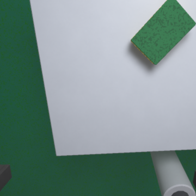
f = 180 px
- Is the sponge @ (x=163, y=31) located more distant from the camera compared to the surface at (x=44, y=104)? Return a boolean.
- false
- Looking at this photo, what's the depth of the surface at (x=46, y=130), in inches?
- 55 in
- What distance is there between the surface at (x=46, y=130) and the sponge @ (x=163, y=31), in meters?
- 1.22 m
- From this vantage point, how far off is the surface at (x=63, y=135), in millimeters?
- 463 mm
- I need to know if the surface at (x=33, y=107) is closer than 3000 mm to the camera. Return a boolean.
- true
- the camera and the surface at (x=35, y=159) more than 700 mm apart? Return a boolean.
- true
